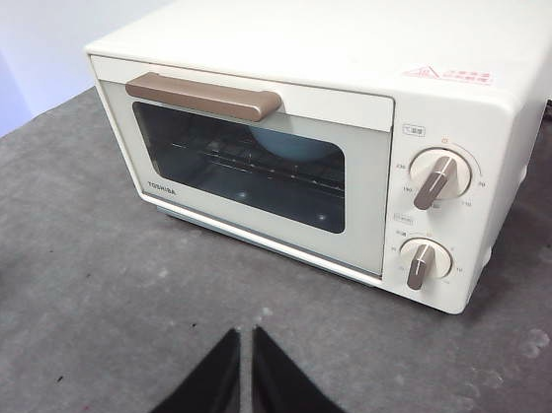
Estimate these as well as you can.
to reach the knob at (428, 258) do the jaws go right? Yes.
Please check if the fingers are aligned to the handle at (252, 105) within 0.02 m. No.
Where along the depth axis is the handle at (252, 105), counting from the camera? Roughly 0.301 m from the viewpoint.
Quick check: fingertips to the knob at (428, 258), along the approach axis, how far? Roughly 0.180 m ahead of the tips.
